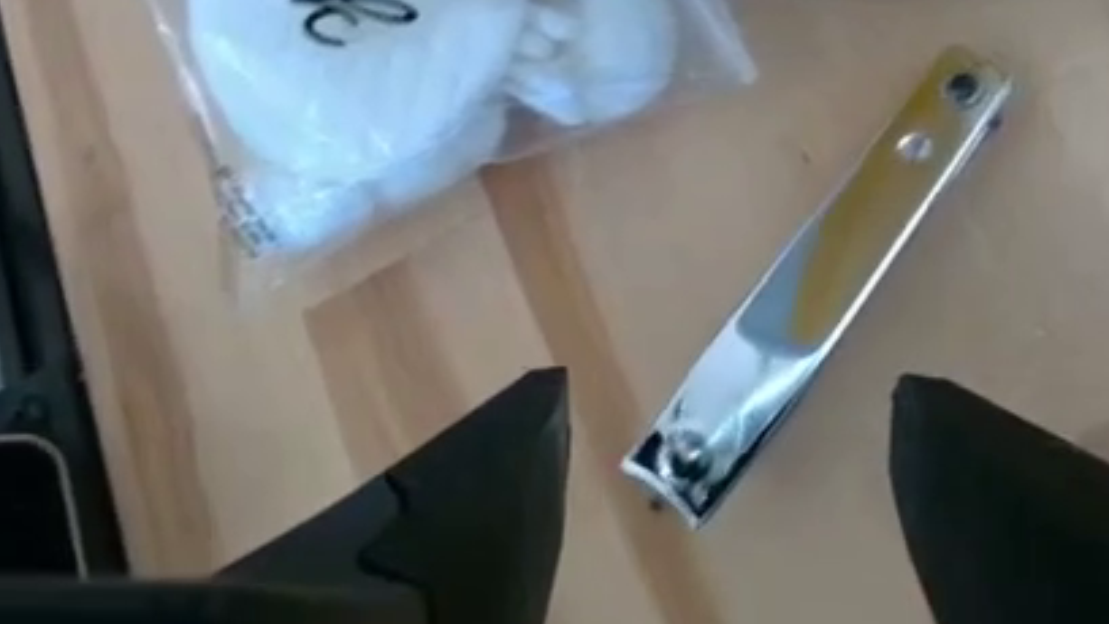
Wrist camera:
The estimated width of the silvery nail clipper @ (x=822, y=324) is 1.4 cm.
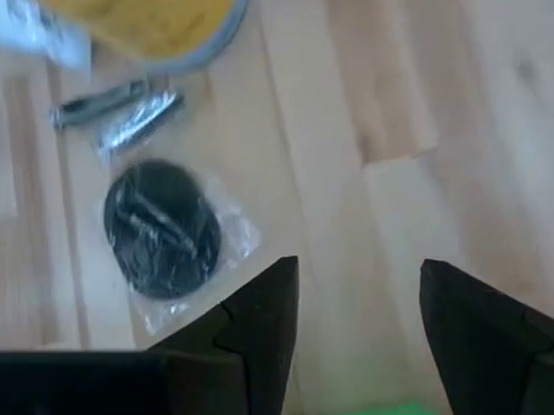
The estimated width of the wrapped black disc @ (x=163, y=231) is 7.1 cm.
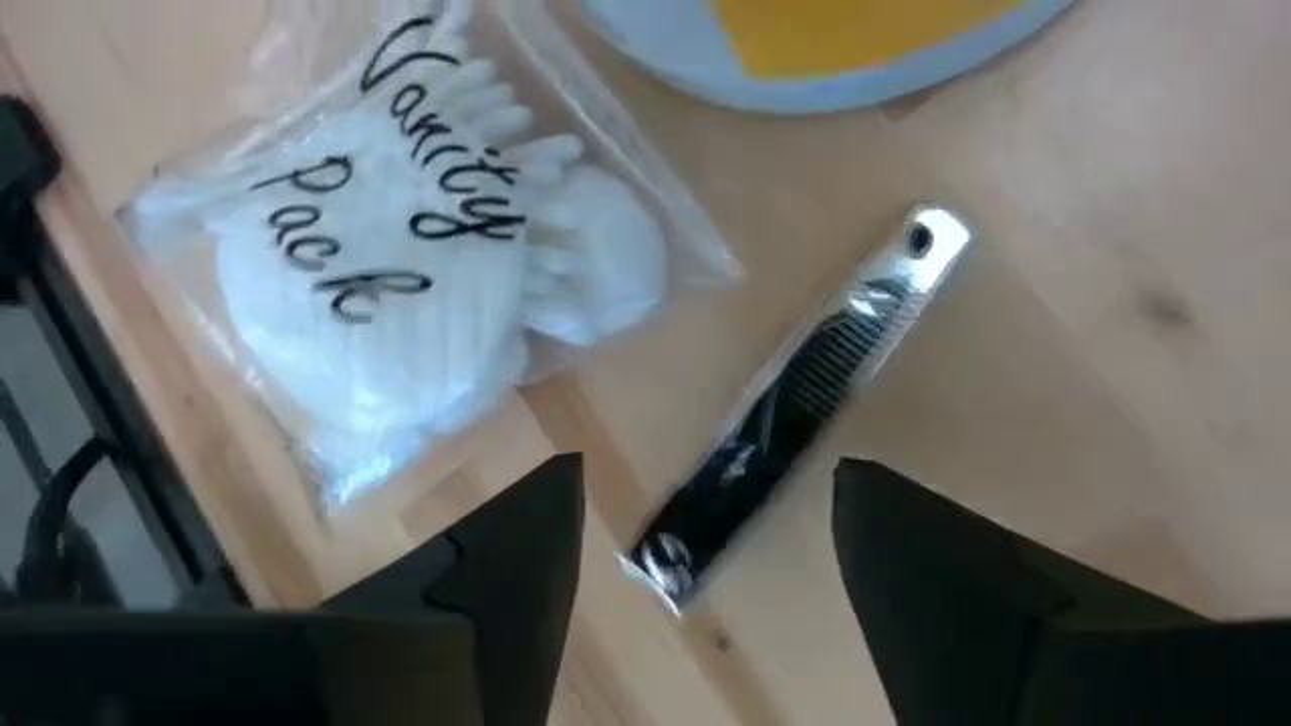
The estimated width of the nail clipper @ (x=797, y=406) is 1.5 cm.
